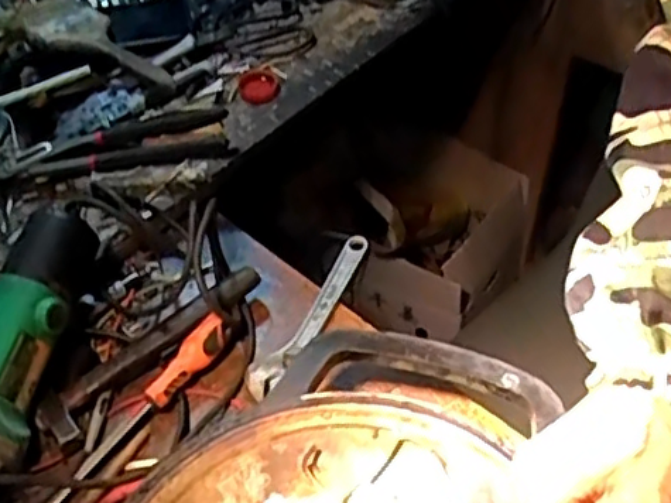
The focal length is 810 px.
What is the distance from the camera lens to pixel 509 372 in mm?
569

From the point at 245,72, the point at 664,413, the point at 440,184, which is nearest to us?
the point at 664,413

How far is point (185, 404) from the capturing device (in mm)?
634

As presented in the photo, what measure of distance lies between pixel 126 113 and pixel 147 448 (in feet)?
1.165

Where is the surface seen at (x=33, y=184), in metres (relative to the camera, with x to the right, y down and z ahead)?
(-0.284, -0.063, 0.764)

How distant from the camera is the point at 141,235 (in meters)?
0.744

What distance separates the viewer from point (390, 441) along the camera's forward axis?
0.523 meters

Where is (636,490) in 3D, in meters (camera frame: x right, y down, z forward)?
(0.136, 0.108, 0.368)

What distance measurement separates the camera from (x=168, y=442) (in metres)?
0.616

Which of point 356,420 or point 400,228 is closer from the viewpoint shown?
point 356,420

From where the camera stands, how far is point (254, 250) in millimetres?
754

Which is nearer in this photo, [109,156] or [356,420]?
[356,420]

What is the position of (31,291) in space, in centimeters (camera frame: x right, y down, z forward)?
(-22.3, 3.0, 59.8)

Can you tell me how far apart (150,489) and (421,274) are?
982mm

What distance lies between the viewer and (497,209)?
141.8cm

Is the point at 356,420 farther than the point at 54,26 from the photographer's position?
No

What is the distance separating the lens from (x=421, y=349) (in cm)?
58.7

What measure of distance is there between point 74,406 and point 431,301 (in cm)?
91.4

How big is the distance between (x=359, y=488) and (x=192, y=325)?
233 mm

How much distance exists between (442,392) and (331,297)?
0.426 feet

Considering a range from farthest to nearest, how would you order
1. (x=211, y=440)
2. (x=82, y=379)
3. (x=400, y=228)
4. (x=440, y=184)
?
1. (x=440, y=184)
2. (x=400, y=228)
3. (x=82, y=379)
4. (x=211, y=440)

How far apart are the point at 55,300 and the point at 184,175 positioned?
21.5 cm

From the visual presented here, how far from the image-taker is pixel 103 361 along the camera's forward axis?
670 mm
